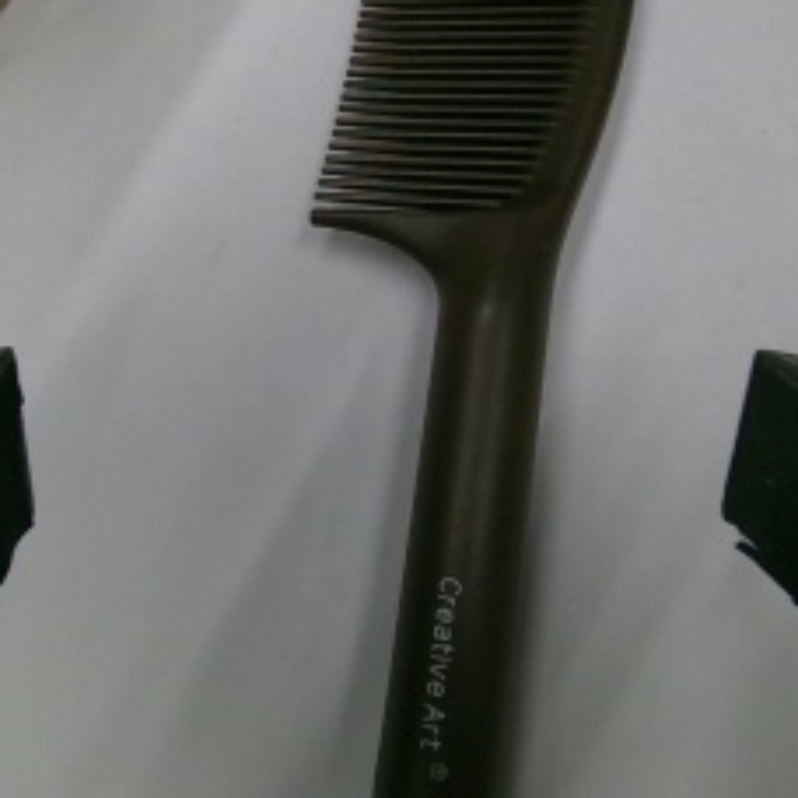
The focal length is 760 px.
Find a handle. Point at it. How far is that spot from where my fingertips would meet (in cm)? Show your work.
Where the fingertips would meet: pixel (397, 391), depth ≈ 11.2 cm
Handle: pixel (467, 551), depth ≈ 12.0 cm
Ahead = object depth - fingertip depth = 12.0 - 11.2 = 0.8 cm
Right of the fingertips ≈ 1.2 cm
Down from the fingertips ≈ 2.5 cm
Total distance = sqrt(ahead^2 + right^2 + down^2) = sqrt(0.8^2 + 1.2^2 + 2.5^2) = 2.9 cm
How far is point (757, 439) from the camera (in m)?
0.09
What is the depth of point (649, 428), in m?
0.13
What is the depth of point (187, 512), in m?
0.14
